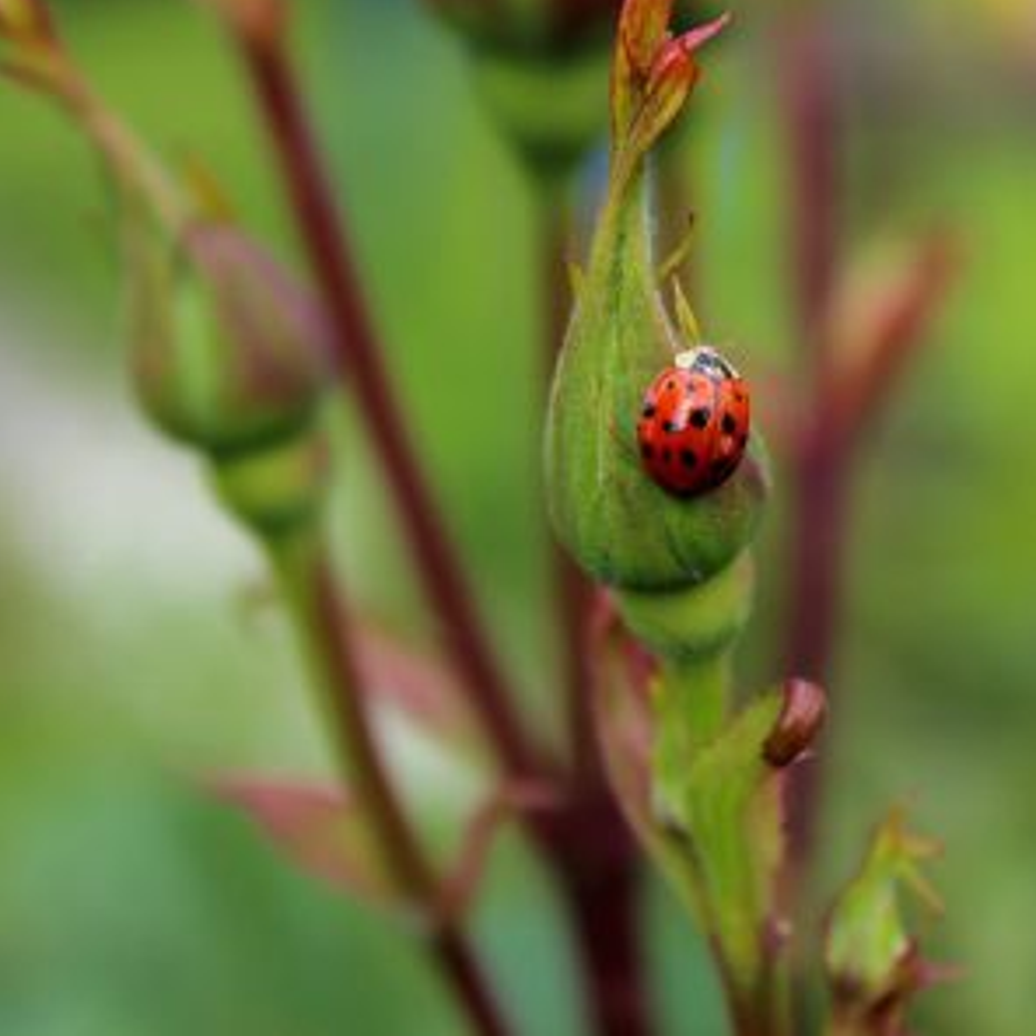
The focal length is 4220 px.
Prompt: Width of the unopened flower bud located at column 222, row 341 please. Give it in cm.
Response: about 0.9 cm

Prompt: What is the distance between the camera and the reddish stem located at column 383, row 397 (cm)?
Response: about 23.0 cm

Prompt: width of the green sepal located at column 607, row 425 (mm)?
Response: about 9 mm

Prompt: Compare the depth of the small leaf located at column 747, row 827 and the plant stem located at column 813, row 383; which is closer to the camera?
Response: the small leaf

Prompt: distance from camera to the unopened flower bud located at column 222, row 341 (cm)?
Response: about 20.8 cm

